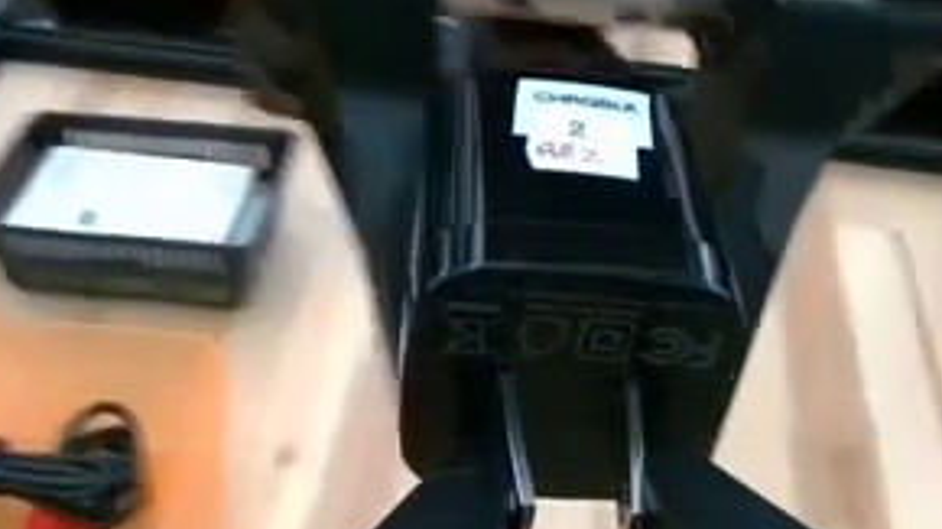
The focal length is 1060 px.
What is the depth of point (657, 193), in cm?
10.6
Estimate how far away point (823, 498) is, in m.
0.491
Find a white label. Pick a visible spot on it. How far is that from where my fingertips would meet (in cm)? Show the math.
Where the fingertips would meet: pixel (579, 483), depth ~ 11.0 cm
White label: pixel (102, 193), depth ~ 57.9 cm
Forward = object depth - fingertip depth = 57.9 - 11.0 = 46.9 cm
Right of the fingertips ~ -21.9 cm
Down from the fingertips ~ -7.8 cm
Total distance = sqrt(forward**2 + right**2 + down**2) = sqrt(46.9**2 + (-21.9)**2 + (-7.8)**2) = 52.3 cm
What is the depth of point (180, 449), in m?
0.483
